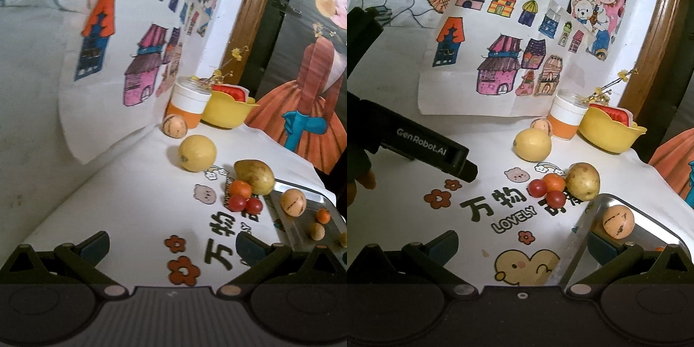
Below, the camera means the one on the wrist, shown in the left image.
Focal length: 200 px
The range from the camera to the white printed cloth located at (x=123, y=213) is 7.6in.
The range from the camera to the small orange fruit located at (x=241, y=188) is 10.3in.
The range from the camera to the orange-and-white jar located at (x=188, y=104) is 15.6in.
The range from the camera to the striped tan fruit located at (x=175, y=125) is 14.3in.
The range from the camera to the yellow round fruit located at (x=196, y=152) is 10.6in.
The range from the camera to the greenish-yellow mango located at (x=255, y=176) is 10.7in.
